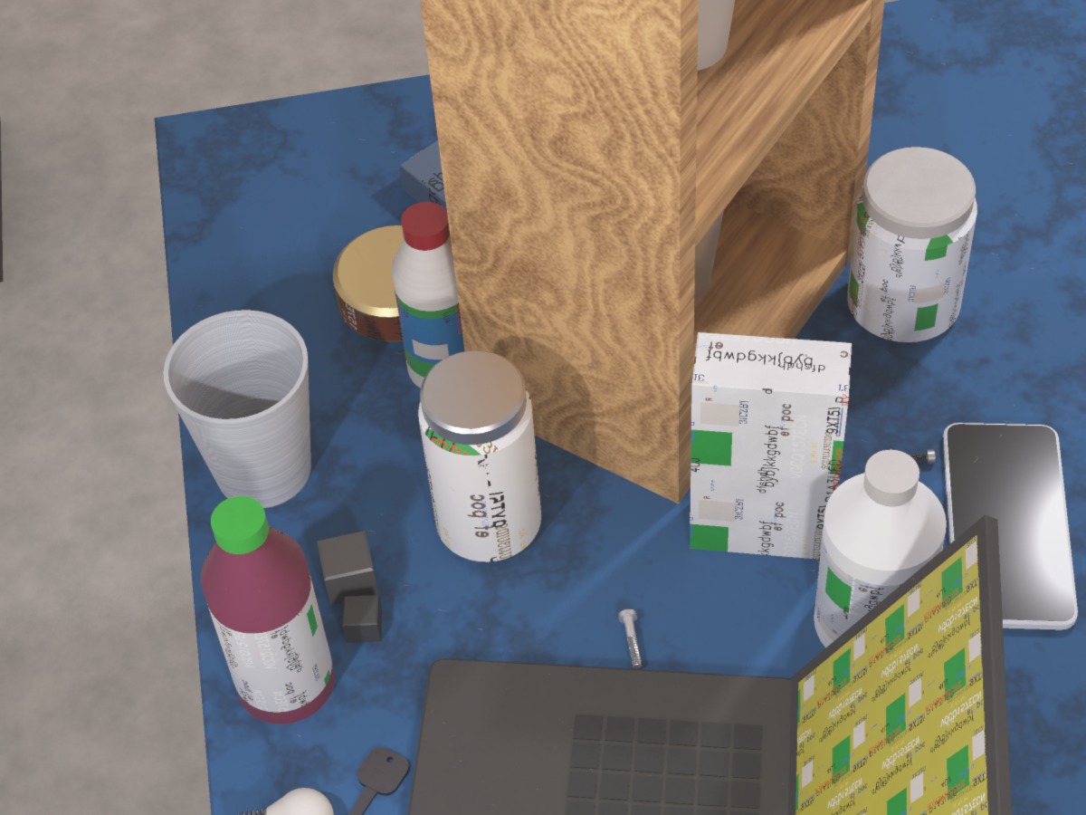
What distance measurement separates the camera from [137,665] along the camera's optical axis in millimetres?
2229

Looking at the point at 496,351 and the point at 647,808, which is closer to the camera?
the point at 647,808

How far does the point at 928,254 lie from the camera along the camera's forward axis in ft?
4.343

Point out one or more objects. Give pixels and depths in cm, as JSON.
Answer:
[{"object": "phone", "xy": [1025, 512], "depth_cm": 130.1}, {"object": "bottle", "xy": [426, 290], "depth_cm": 131.2}]

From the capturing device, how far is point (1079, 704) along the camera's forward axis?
122.5 cm

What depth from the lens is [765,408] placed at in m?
1.181

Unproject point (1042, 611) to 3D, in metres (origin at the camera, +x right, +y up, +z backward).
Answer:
(0.307, -0.126, -1.256)

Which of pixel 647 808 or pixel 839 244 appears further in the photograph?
pixel 839 244

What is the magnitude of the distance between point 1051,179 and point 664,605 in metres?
0.461

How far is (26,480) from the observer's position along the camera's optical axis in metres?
2.390

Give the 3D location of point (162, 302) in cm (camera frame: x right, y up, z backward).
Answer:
(-47.5, 13.1, -254.8)

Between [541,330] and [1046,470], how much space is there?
13.47 inches

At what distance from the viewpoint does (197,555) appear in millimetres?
1323

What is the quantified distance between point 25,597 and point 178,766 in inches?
11.52

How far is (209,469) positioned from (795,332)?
1.345ft

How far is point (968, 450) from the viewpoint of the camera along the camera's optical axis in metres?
1.333

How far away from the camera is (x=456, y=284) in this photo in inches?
50.74

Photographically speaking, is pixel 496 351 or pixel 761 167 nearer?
pixel 496 351
